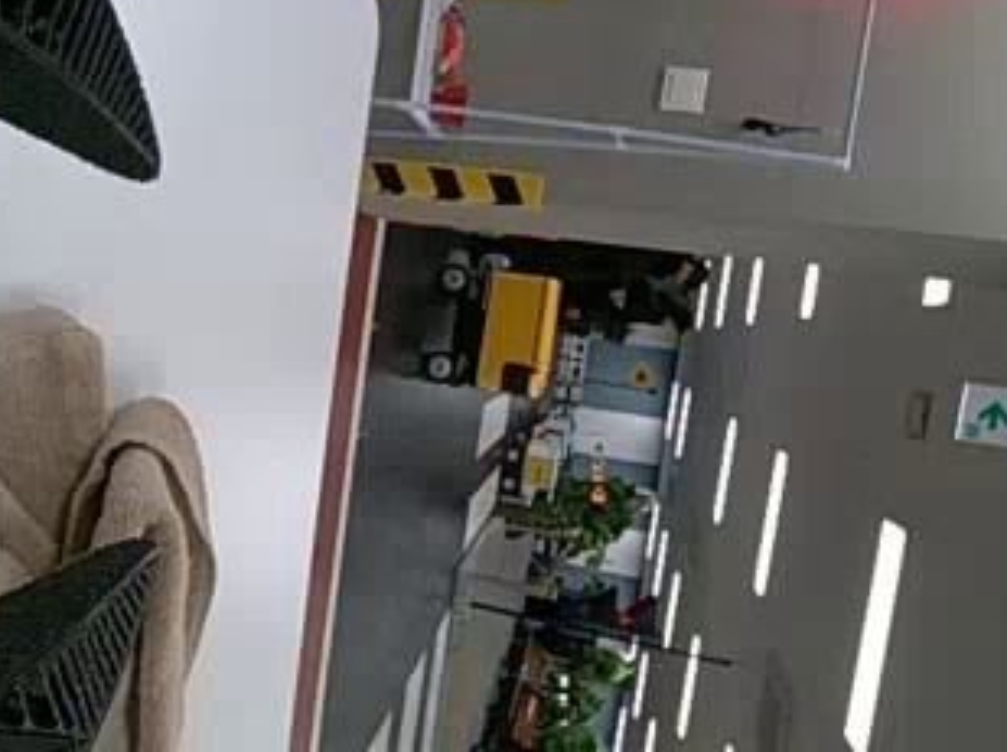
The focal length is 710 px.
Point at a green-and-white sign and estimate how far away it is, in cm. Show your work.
Pixel: (995, 408)
Edges: (991, 443), (997, 388)
Size in pixels = √((997 - 991)² + (443 - 388)²) = 55 px
Physical size ≈ 21.2 cm
Distance = focal length · physical size / size in pixels = 710 · 21.2 / 55 = 273.7 cm
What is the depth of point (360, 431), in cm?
335.1
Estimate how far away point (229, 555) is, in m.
0.554
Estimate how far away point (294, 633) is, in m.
0.685
